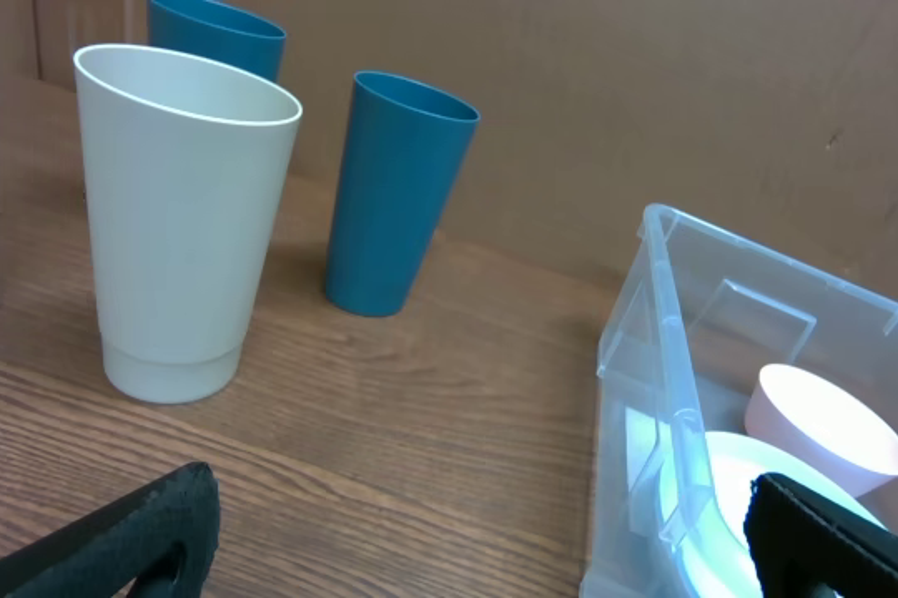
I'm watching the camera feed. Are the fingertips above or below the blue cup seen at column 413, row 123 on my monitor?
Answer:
below
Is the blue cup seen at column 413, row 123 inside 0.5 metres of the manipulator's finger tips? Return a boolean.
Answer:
true
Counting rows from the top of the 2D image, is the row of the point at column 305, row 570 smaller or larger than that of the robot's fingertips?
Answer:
larger
